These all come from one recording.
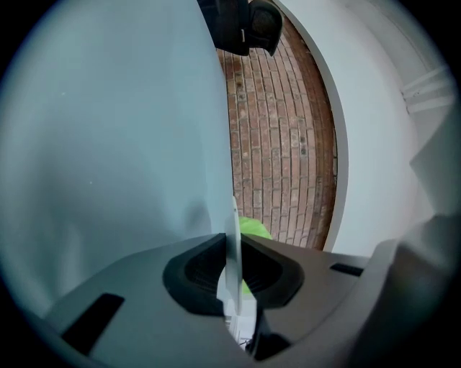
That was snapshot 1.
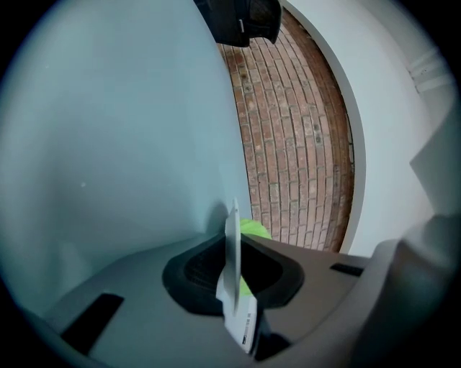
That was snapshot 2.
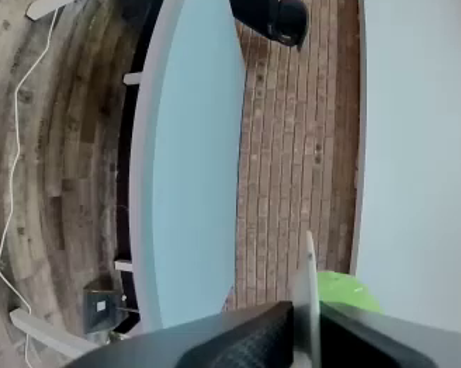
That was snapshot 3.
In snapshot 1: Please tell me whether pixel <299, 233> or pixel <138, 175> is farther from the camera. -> Pixel <299, 233>
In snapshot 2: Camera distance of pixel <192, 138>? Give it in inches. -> 5.1 in
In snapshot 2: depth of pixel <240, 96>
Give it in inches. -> 20.5 in
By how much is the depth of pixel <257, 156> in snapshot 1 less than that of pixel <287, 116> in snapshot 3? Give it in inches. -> 19.9 in
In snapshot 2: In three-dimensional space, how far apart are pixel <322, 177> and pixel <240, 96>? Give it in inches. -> 26.1 in
